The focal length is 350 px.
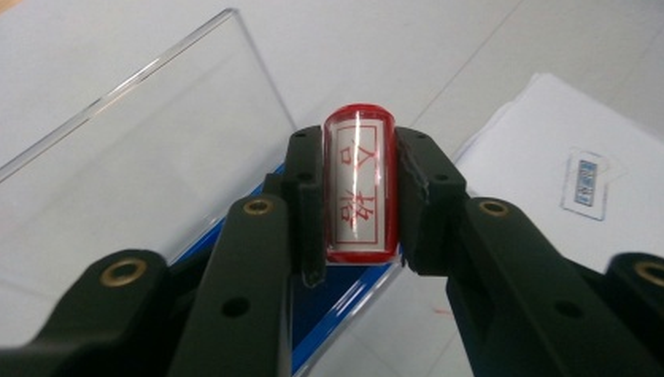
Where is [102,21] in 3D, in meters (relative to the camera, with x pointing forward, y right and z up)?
(0.260, -0.174, 0.126)

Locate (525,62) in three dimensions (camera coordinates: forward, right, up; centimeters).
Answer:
(24.1, 13.6, 8.8)

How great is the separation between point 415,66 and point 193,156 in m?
0.162

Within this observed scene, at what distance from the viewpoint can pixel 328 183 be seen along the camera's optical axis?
106 millimetres

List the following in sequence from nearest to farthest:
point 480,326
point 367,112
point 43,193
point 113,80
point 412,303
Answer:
point 480,326 → point 367,112 → point 412,303 → point 43,193 → point 113,80

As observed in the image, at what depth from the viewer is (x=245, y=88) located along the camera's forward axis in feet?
0.776

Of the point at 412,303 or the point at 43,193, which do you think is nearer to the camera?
the point at 412,303

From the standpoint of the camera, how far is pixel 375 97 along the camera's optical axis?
0.232 m

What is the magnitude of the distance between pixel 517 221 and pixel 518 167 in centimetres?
15.5

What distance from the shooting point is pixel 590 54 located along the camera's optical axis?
0.797 ft

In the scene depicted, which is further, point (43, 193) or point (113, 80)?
point (113, 80)

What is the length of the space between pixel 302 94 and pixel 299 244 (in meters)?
0.164

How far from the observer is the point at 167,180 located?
21.3 centimetres

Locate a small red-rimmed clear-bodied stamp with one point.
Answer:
[358,190]

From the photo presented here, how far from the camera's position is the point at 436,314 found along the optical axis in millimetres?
184

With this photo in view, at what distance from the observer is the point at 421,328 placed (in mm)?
181

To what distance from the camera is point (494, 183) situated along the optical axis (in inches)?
8.14

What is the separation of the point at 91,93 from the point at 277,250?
9.56 inches
